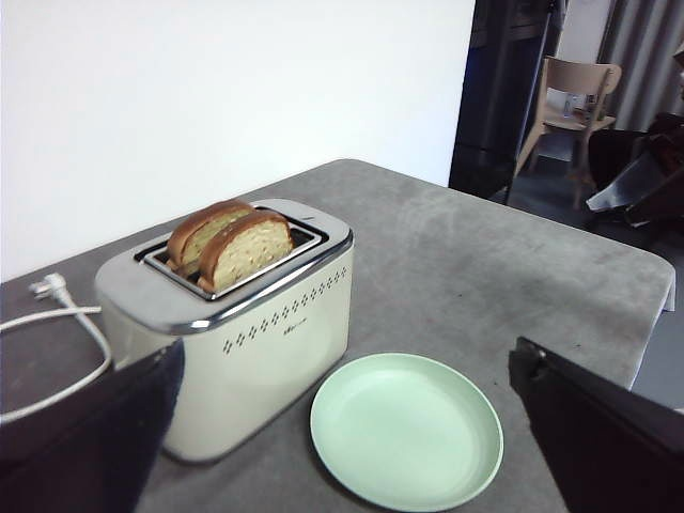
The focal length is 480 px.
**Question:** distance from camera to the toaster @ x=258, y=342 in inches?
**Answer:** 17.4 inches.

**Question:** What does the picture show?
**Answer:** Two slices of bread sit in a cream toaster beside a pale green plate on a grey table, with a wooden chair in the background.

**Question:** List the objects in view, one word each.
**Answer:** Toaster, bread, plate, table, plug, cord, chair, gripper

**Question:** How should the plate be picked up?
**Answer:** Grip it by the rim

